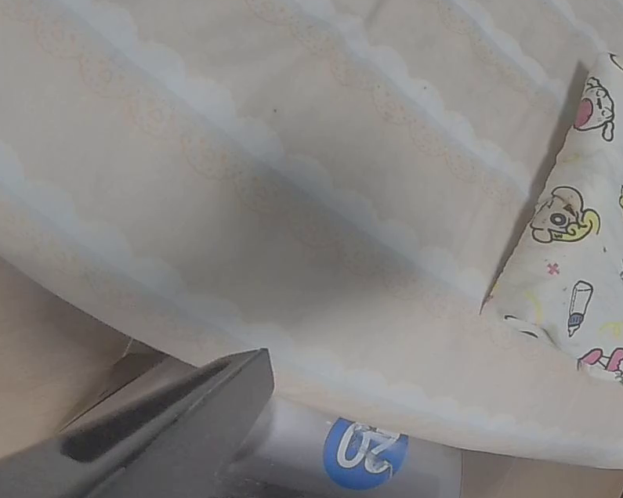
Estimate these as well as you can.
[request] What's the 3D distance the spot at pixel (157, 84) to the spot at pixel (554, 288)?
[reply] 225 mm.
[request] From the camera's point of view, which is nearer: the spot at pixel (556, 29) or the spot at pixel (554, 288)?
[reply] The spot at pixel (554, 288).
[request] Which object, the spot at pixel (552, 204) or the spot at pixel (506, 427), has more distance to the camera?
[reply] The spot at pixel (506, 427).
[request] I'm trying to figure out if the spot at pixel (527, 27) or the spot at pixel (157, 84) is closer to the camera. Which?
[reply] The spot at pixel (157, 84).
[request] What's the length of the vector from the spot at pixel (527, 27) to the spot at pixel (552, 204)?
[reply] 134 mm.
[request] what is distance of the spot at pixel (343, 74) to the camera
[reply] 198 mm.
